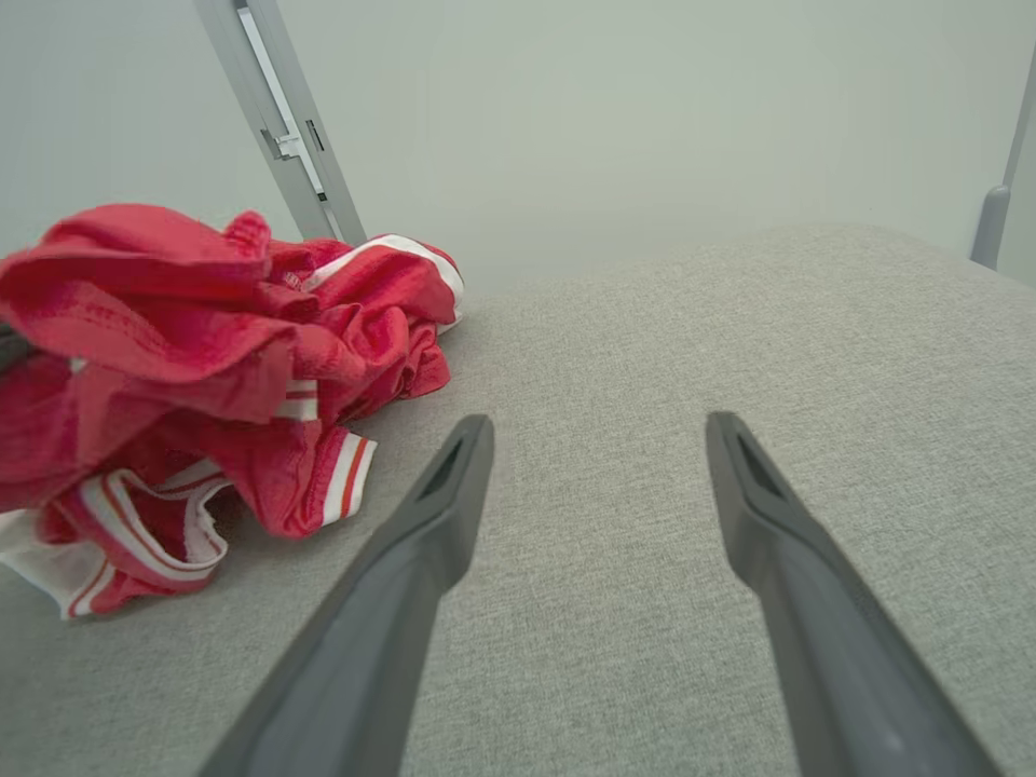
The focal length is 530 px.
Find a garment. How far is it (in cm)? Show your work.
Pixel: (181, 378)
Edge pixels: (3, 259), (358, 508)
Apparent size = √((358 - 3)² + (508 - 259)²) = 434 px
Physical size ≈ 14.6 cm
Distance from the camera = focal length × physical size / apparent size = 530 × 14.6 / 434 = 17.8 cm
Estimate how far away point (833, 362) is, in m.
0.29
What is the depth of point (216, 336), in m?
0.18
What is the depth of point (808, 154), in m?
0.73
